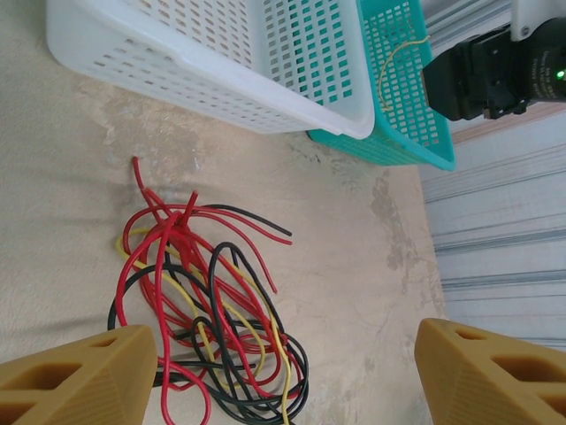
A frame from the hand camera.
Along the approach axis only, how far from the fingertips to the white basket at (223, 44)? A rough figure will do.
29 cm.
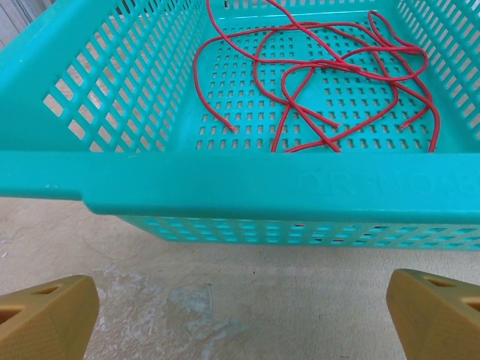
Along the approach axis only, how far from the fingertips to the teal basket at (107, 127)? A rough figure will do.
7 cm.
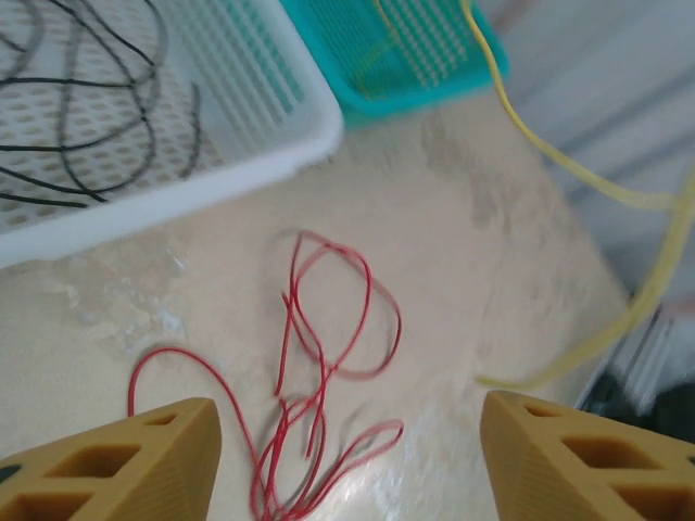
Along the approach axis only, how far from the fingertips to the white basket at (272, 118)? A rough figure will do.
27 cm.
